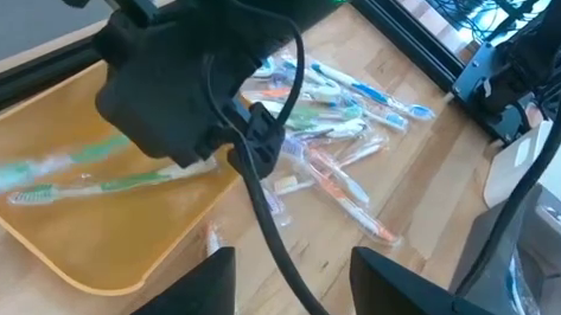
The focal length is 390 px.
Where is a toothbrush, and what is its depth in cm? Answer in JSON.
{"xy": [44, 193], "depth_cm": 28.8}
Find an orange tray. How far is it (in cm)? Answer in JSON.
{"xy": [102, 238], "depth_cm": 31.7}
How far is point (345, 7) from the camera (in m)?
0.612
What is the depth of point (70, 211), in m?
0.316
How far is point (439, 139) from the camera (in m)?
0.557
